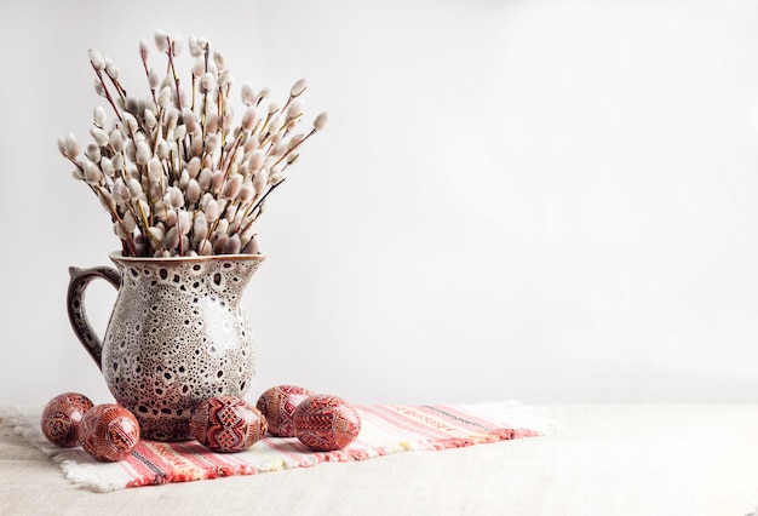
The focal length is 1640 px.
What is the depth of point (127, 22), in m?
1.515
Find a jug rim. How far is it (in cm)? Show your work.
Location: (185, 259)
Edge pixels: (110, 258), (264, 258)
Size in the image = 264 - 110 = 154 px
Actual size ≈ 12.0 cm
Distance from the camera = focal length * actual size / size in the image = 1640 * 12.0 / 154 = 127.8 cm
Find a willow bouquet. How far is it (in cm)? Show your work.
Location: (187, 154)
Edge pixels: (75, 166), (322, 127)
Size in the image = sqrt((322 - 75)^2 + (166 - 127)^2) = 250 px
Actual size ≈ 19.3 cm
Distance from the camera = focal length * actual size / size in the image = 1640 * 19.3 / 250 = 126.6 cm
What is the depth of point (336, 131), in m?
1.523
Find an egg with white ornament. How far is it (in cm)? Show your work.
Location: (326, 423)
Edge pixels: (293, 419), (360, 426)
Size in the image = sqrt((360 - 293)^2 + (426 - 419)^2) = 67 px
Actual size ≈ 5.1 cm
Distance from the camera = focal length * actual size / size in the image = 1640 * 5.1 / 67 = 124.8 cm
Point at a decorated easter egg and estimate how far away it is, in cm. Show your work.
Location: (227, 424)
Edge pixels: (190, 420), (265, 426)
Size in the image = sqrt((265 - 190)^2 + (426 - 420)^2) = 75 px
Actual size ≈ 5.7 cm
Distance from the camera = focal length * actual size / size in the image = 1640 * 5.7 / 75 = 124.6 cm
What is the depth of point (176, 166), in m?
1.269
